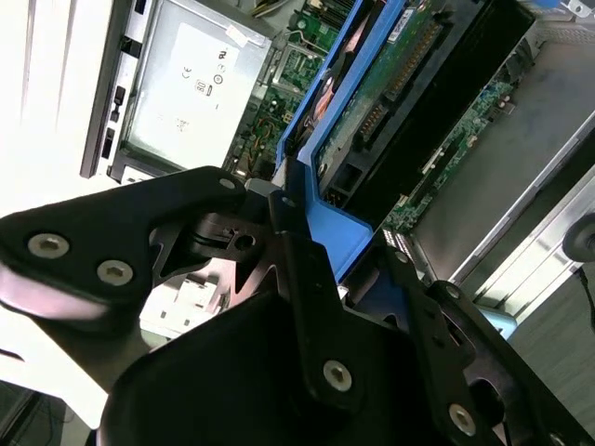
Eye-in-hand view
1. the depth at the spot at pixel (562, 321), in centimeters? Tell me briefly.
The spot at pixel (562, 321) appears at a camera distance of 174 centimeters.
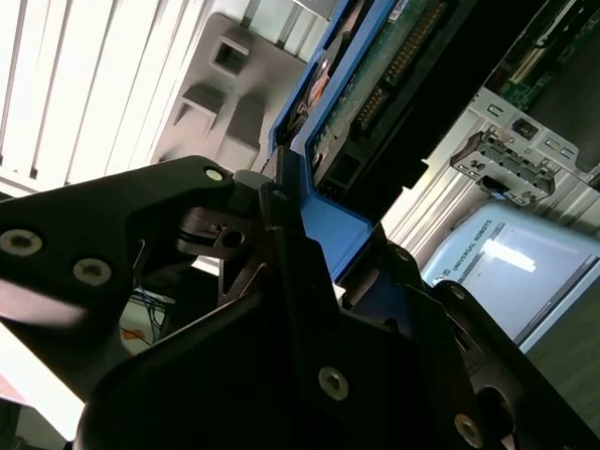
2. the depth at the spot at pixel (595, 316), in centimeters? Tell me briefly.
The spot at pixel (595, 316) appears at a camera distance of 182 centimeters.
